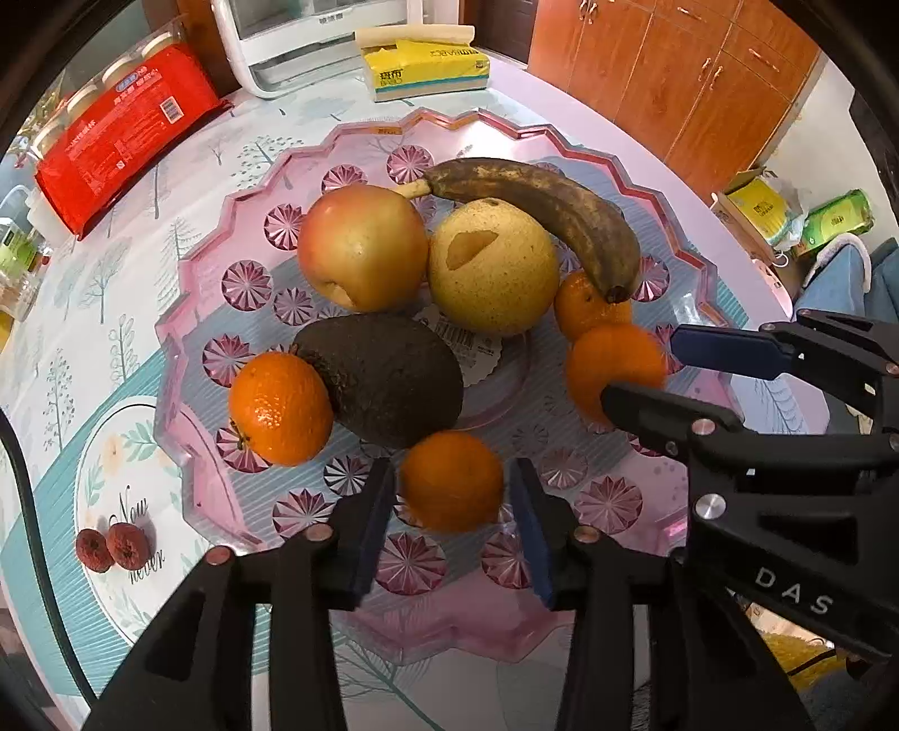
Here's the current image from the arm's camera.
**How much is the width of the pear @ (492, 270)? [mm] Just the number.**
61

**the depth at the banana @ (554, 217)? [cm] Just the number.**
14.9

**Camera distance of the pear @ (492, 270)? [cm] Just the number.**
14.3

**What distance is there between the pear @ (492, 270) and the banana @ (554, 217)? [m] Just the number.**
0.046

